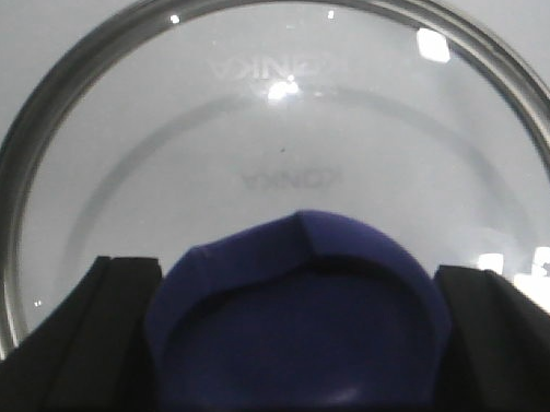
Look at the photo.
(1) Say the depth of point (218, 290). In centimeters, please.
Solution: 8.5
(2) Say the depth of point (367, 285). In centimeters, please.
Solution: 8.7
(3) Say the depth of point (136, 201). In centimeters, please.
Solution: 17.7
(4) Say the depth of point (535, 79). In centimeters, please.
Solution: 15.0
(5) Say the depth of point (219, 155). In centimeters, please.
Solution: 17.4
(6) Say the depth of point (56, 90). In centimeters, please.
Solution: 15.1
